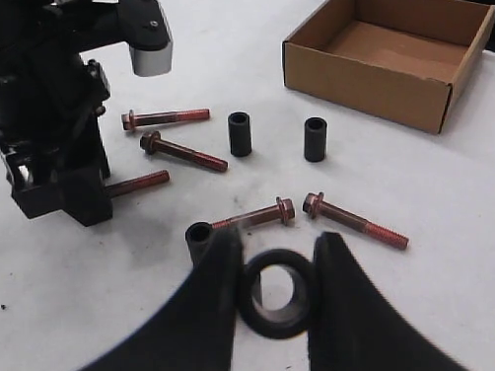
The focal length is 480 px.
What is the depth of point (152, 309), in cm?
28.3
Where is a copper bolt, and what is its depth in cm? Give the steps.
Position in the image: (314, 205)
Edge pixels: (306, 199), (399, 249)
Span in pixels = √((399 - 306)² + (249 - 199)²) = 106 px
True span ≈ 6.8 cm
Depth = focal length · true span / span in pixels = 480 · 6.8 / 106 = 30.8 cm
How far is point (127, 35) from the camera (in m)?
0.264
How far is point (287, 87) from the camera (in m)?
0.441
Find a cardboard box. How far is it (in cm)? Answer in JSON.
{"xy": [390, 52], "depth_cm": 48.3}
